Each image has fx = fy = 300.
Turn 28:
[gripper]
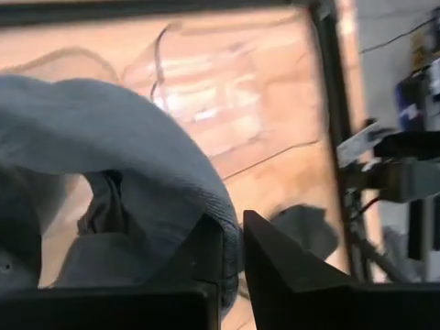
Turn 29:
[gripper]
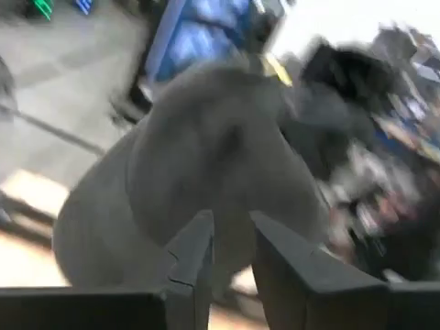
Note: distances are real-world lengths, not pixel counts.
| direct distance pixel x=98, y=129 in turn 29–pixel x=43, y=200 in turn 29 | 2.247 metres |
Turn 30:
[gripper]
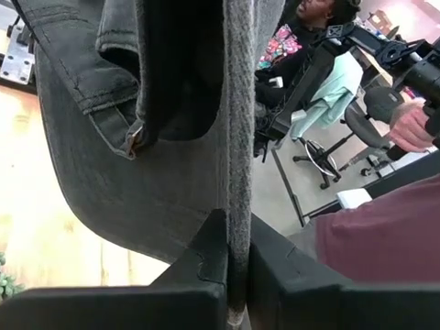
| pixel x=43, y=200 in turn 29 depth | 0.650 metres |
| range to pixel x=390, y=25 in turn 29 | 3.478 metres |
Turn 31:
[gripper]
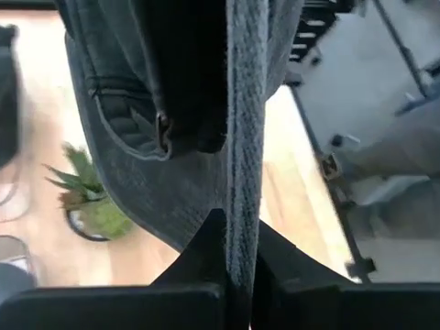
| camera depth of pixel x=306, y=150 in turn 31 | 0.620 metres |
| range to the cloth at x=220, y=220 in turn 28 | 0.096 metres |
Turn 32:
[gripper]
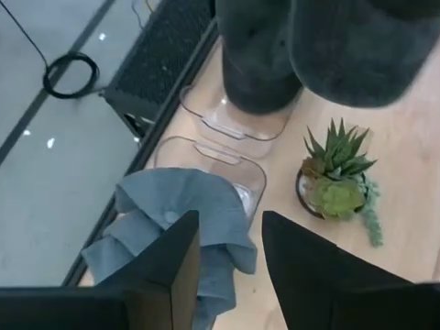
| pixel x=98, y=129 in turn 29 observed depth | 2.729 metres |
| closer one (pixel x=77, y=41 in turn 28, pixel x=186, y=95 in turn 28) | pixel x=77, y=41 in turn 28 |
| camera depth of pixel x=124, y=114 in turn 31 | 0.145 metres |
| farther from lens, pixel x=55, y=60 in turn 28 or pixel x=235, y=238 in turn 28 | pixel x=55, y=60 in turn 28 |
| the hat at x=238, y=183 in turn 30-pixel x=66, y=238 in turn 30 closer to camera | the hat at x=238, y=183 in turn 30 |
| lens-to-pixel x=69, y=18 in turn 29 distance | 5.031 metres |
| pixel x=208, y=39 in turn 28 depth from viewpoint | 0.435 metres |
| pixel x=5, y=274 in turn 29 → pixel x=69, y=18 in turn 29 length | 5.783 metres |
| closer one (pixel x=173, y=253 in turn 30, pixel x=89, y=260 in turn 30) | pixel x=173, y=253 in turn 30 |
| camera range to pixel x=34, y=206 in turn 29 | 0.615 metres |
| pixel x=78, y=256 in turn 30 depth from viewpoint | 0.470 metres |
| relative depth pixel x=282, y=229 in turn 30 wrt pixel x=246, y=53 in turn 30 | 2.265 metres |
